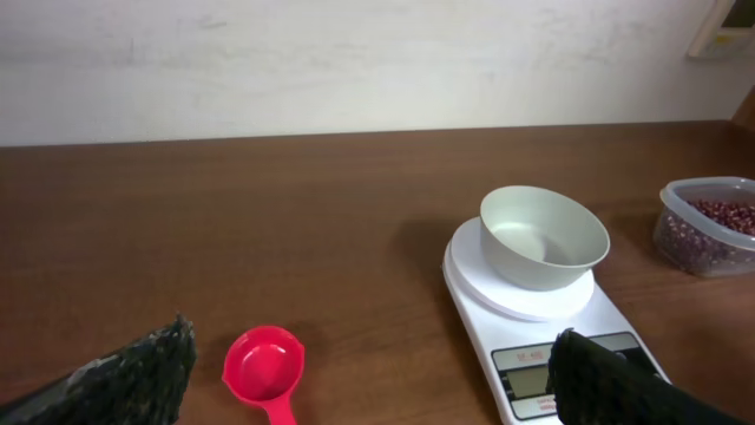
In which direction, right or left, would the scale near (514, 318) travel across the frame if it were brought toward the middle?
left

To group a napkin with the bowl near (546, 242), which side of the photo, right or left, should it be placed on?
right

